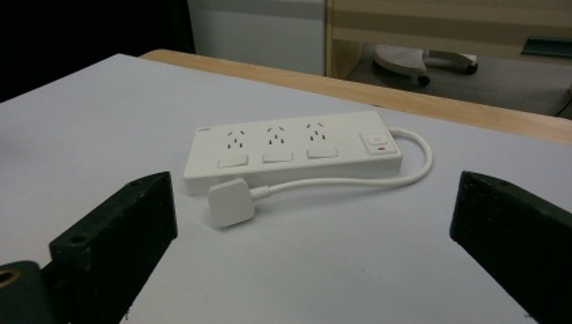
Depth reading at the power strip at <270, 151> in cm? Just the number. 29.9
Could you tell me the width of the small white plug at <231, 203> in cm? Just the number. 3.5
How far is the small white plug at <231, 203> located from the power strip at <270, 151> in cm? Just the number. 7.3
